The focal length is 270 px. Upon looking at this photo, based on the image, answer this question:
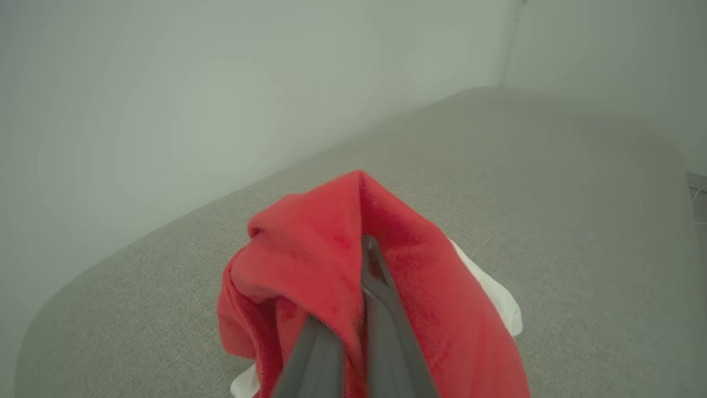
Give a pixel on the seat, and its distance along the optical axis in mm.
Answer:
[552, 194], 279 mm

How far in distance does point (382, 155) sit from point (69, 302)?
0.331 metres

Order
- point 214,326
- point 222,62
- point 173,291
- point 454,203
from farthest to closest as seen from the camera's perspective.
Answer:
point 222,62 > point 454,203 > point 173,291 > point 214,326

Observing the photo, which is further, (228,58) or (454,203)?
(228,58)

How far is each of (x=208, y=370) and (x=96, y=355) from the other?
0.324ft

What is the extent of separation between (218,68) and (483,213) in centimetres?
33.7

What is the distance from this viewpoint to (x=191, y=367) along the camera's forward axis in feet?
0.537

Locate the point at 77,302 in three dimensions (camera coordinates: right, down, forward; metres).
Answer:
(-0.237, 0.073, 0.227)

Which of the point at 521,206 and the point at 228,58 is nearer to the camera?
the point at 521,206

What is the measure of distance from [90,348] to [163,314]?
6.0 cm

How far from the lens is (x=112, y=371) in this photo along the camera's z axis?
0.174 meters

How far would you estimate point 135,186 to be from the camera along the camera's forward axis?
0.327m

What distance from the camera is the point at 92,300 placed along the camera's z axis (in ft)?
0.729

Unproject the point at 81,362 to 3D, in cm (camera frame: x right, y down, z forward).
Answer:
(-19.4, 10.4, 18.7)

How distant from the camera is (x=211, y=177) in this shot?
374mm

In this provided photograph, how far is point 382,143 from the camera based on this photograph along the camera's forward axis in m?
0.332

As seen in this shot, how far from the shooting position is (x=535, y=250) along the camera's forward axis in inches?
8.93

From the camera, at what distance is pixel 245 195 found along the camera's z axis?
0.291m
